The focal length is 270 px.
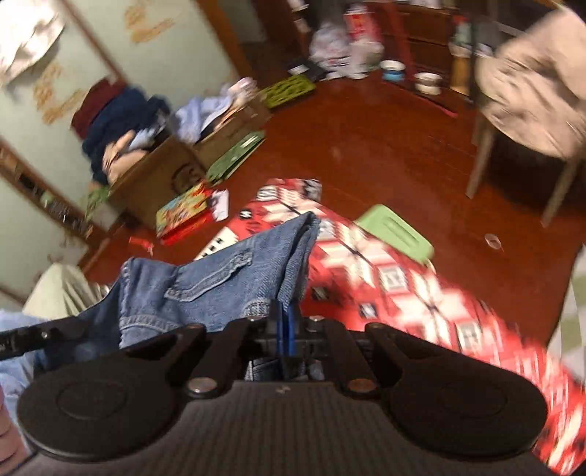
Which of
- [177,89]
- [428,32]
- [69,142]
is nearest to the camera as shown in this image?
[428,32]

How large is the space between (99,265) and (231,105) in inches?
49.53

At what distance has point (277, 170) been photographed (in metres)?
1.256

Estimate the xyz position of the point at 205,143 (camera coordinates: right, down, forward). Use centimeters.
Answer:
(-39.3, -49.4, 128.7)

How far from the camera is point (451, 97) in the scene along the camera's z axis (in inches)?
44.01

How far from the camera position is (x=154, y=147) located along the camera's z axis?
3.742 ft

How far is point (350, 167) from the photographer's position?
1.113 metres

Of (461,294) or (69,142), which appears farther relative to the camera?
(69,142)

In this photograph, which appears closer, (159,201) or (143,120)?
(143,120)

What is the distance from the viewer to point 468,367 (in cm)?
5.3

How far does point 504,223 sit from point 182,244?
1.378m

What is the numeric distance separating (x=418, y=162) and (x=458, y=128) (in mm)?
339

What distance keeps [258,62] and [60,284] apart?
2.195m

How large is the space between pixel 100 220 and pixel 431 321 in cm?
176.5

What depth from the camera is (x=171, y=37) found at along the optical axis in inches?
44.23

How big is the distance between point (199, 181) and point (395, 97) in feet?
3.817

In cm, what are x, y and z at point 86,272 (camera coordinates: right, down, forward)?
(-130.1, 21.5, 146.2)

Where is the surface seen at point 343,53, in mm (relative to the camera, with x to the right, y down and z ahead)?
(407, -1259, 1490)

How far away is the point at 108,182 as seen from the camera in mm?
1114

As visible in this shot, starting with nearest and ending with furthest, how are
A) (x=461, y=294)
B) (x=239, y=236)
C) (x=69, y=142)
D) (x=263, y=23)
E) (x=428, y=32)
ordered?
1. (x=461, y=294)
2. (x=239, y=236)
3. (x=428, y=32)
4. (x=69, y=142)
5. (x=263, y=23)

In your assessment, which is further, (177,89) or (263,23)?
(263,23)

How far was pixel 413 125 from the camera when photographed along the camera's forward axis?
1115 millimetres

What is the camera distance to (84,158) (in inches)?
46.36
